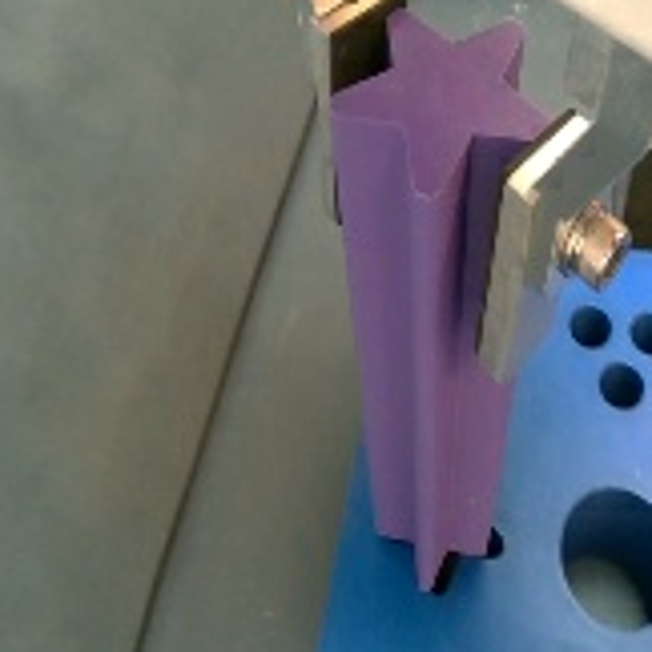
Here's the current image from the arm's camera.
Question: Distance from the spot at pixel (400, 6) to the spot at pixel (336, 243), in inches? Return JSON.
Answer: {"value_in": 10.0}

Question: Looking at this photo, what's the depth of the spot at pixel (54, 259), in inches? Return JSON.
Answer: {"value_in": 12.4}

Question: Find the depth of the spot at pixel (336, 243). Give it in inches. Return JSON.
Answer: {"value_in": 15.6}

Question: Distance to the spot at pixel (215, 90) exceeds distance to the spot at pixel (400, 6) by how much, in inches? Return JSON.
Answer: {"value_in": 10.2}

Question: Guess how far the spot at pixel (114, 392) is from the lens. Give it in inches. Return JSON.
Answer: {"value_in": 12.4}

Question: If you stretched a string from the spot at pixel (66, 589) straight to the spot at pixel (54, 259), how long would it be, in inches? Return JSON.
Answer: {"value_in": 4.6}

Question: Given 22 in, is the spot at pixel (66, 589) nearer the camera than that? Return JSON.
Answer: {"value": true}

